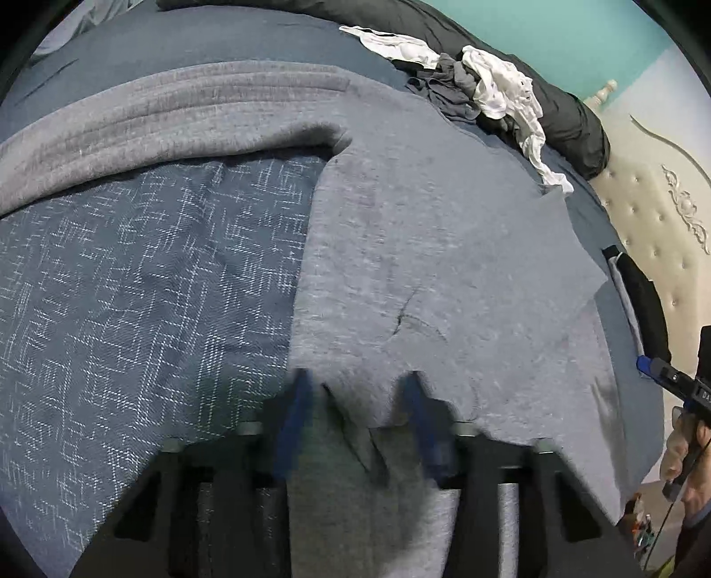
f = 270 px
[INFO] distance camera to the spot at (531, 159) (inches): 19.3
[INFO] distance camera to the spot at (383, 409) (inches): 5.1
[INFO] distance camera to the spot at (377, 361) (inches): 5.5
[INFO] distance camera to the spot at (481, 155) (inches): 12.9
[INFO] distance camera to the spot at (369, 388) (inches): 5.2
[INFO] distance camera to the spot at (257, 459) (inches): 2.6
